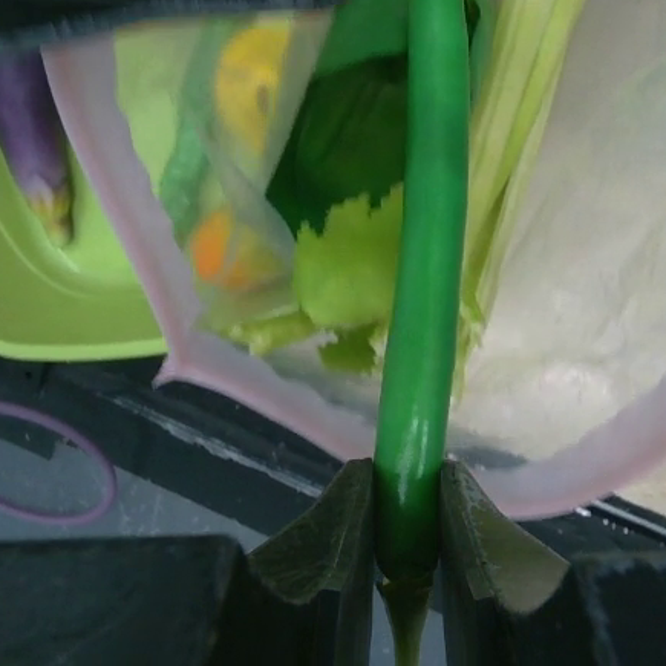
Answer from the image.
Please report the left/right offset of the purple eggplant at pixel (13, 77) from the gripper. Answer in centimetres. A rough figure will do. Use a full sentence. The arm's lateral step to align the jaws with the purple eggplant at pixel (13, 77) is 22 centimetres left.
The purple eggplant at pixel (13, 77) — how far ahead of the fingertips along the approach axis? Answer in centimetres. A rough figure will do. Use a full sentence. In the gripper's forward direction, the gap from the tips to the purple eggplant at pixel (13, 77) measures 28 centimetres.
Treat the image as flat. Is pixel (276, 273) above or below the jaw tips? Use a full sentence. Pixel (276, 273) appears above the jaw tips in the image.
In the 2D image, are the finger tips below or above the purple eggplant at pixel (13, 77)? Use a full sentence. The finger tips appear below the purple eggplant at pixel (13, 77) in the 2D image.
